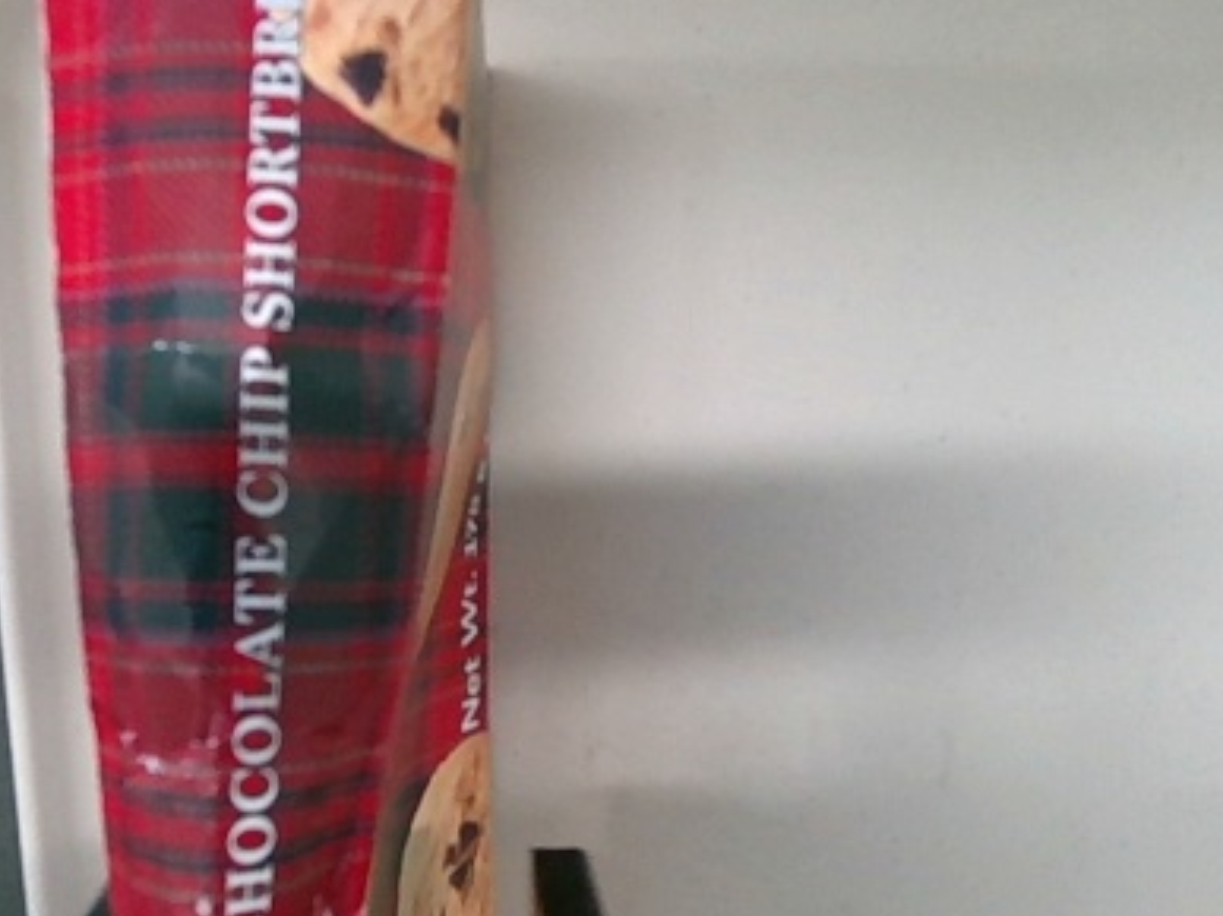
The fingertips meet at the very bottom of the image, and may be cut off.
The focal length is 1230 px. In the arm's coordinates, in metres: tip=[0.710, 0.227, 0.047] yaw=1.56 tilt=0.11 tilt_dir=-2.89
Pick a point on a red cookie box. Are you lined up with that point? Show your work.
Red cookie box: at (251, 519)
Going straight down, the gripper lands at: (342, 892)
Gap right in the image ≈ -0.001 m
Gap up in the image ≈ 0.055 m
Image right, in the arm's axes = (cos(yaw), sin(yaw)) = (cos(1.56), sin(1.56)) = (0.011, 1.000)
Image up, in the arm's axes = (-sin(yaw), cos(yaw)) = (-1.000, 0.011)
Move = gap right * image right + gap up * image up = -0.001 * (0.011, 1.000) + 0.055 * (-1.000, 0.011) = (-0.055, 0.000) m
New position = tip + move = (0.710, 0.227) + (-0.055, 0.000) = (0.655, 0.227) m
Length of the move = sqrt((-0.055)^2 + 0.000^2) = 0.055 m
Lined up (within 0.02 m)? 0.055 >= 0.02, so no
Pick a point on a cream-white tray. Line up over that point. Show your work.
Cream-white tray: at (930, 358)
Going straight down, the gripper lands at: (342, 892)
Gap right in the image ≈ 0.090 m
Gap up in the image ≈ 0.072 m
Image right, in the arm's axes = (cos(yaw), sin(yaw)) = (cos(1.56), sin(1.56)) = (0.011, 1.000)
Image up, in the arm's axes = (-sin(yaw), cos(yaw)) = (-1.000, 0.011)
Move = gap right * image right + gap up * image up = 0.090 * (0.011, 1.000) + 0.072 * (-1.000, 0.011) = (-0.071, 0.091) m
New position = tip + move = (0.710, 0.227) + (-0.071, 0.091) = (0.639, 0.318) m
Length of the move = sqrt((-0.071)^2 + 0.091^2) = 0.115 m
Lined up already (within 0.02 m)? 0.115 >= 0.02, so no
